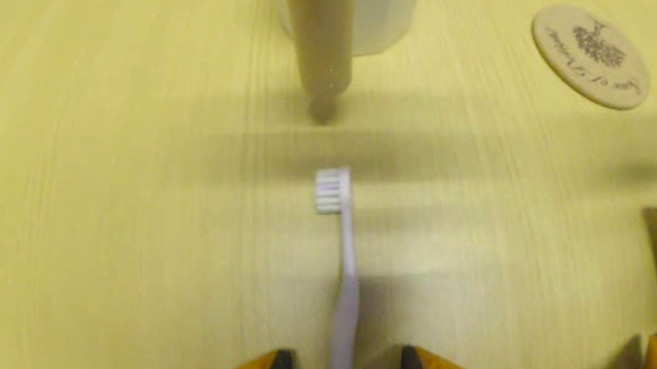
In the comparison between the point at <536, 67> and the point at <461, 221>, the closer to the camera is the point at <461, 221>.
The 3D distance between the point at <441, 19> and the point at <569, 228> comes to 0.159 metres.
The range from the camera to the point at <441, 19> is 0.208 metres.
The point at <478, 296> appears at a camera distance of 0.152 metres.
A string stretched from the point at <536, 67> to the point at <139, 195> would measure 0.240 metres.
The distance separating the point at <555, 0> and the point at <478, 296> is roughly 0.251 metres.
For the point at <555, 0> versus the point at <569, 228>, the deeper object is the point at <555, 0>.
Seen from the camera, the point at <139, 195> lies at a depth of 0.171 metres.
